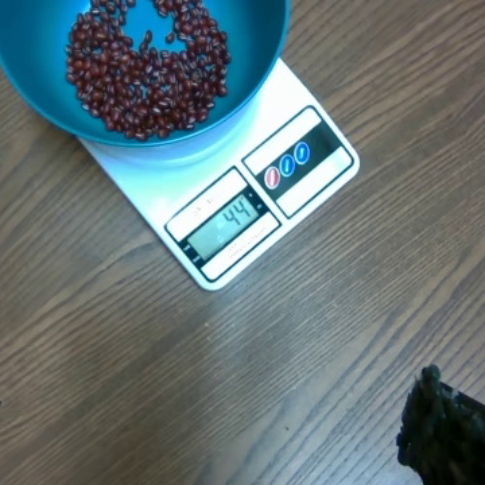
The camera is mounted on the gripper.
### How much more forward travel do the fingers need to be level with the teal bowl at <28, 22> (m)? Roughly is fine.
Close to 0.23 metres.

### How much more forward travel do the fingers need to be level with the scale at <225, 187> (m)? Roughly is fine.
Close to 0.23 metres.

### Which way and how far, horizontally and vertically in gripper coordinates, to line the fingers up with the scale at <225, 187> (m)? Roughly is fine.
Shift 0.01 metres right and 0.03 metres down.

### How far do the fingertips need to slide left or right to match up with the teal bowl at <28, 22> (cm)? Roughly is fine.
11 centimetres left.

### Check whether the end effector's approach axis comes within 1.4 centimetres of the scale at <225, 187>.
No.

